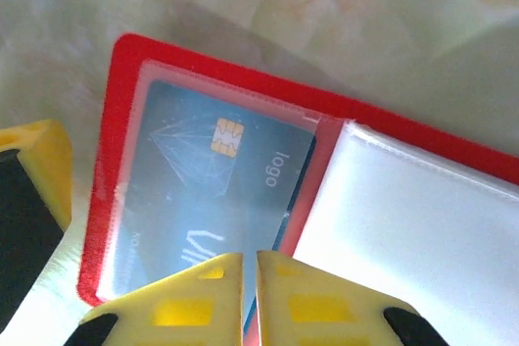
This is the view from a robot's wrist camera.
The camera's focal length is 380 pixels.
Measured at the fingertips, my distance to the blue credit card at (212, 180) is 3.5 cm.
Straight-line range from the fingertips to the card holder at (127, 73): 6.8 cm.
